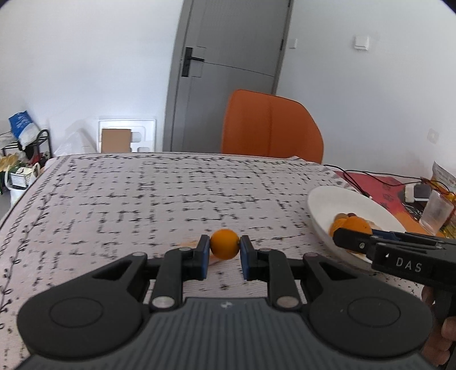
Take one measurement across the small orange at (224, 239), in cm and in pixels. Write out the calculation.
True span ≈ 2.2 cm
Opposite edges: (224, 228), (224, 259)
Span in the image = 259 - 228 = 31 px
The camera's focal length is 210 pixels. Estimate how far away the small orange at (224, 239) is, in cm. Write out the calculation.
Depth = focal length × true span / span in the image = 210 × 2.2 / 31 = 14.9 cm
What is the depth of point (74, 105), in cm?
121.8
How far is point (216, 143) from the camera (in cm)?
172.9
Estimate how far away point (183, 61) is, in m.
1.325
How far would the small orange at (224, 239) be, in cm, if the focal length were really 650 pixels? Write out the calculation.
Depth = focal length × true span / span in the image = 650 × 2.2 / 31 = 46.1 cm
